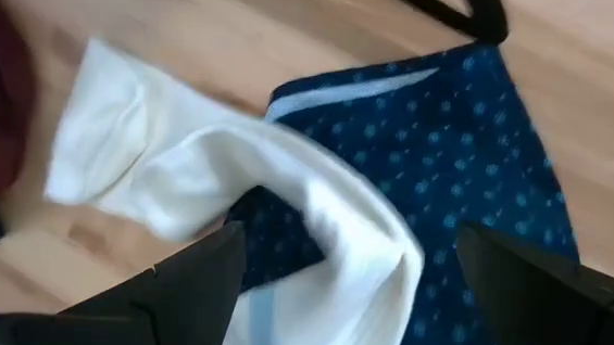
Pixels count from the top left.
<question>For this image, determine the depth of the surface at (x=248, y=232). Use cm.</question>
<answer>The camera is 18.2 centimetres from the surface at (x=248, y=232).</answer>
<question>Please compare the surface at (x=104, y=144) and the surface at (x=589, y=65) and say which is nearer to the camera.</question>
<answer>The surface at (x=589, y=65) is in front.</answer>
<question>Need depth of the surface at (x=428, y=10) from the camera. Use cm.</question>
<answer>I'd say 15.9 centimetres.</answer>
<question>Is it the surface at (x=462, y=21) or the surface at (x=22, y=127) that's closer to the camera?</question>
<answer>Closer: the surface at (x=462, y=21)</answer>
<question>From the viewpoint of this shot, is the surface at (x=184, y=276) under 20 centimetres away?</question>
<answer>yes</answer>
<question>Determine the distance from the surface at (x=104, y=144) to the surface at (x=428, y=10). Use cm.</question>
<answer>Estimated: 18.8 centimetres.</answer>
